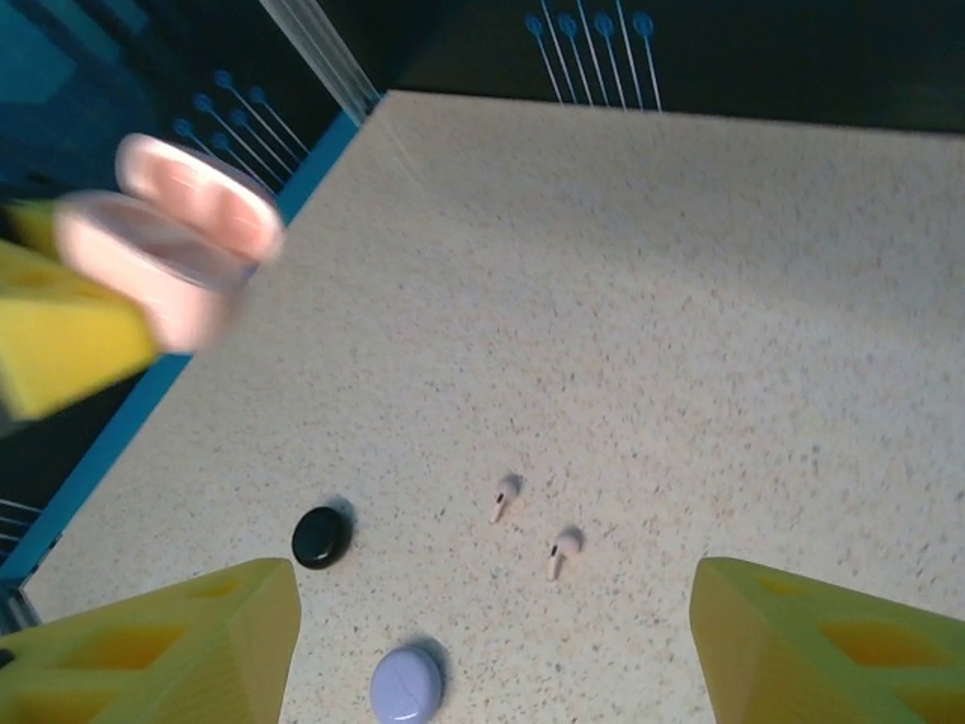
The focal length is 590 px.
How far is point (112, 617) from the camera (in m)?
0.071
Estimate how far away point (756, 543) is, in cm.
34.9
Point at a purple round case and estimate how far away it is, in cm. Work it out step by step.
Position in the image: (406, 684)
Edges: (371, 682), (444, 682)
Size in pixels = 444 - 371 = 73 px
True size ≈ 4.9 cm
Distance from the camera = focal length · true size / size in pixels = 590 · 4.9 / 73 = 39.6 cm
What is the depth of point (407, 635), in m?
0.413
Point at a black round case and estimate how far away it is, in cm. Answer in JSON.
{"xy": [321, 534], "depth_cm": 45.9}
